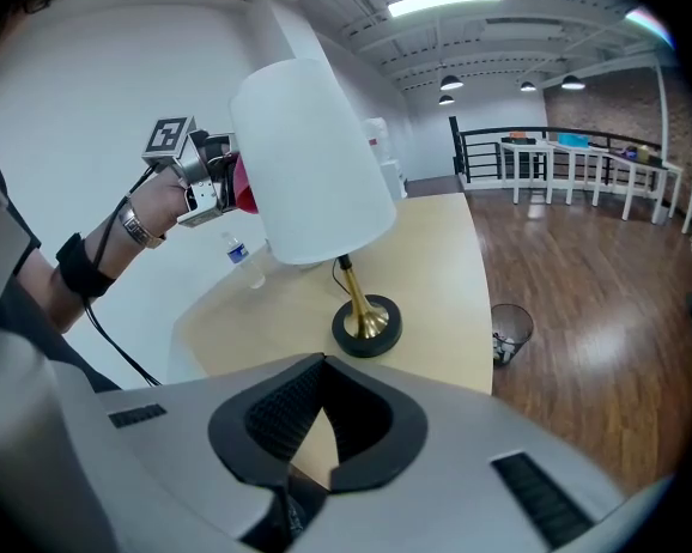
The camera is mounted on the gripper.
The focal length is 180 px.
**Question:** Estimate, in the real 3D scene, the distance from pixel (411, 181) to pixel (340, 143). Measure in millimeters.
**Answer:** About 5258 mm.

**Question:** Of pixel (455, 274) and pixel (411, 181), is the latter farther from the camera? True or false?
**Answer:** True.

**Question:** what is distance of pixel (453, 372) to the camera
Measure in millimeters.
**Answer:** About 234 mm.

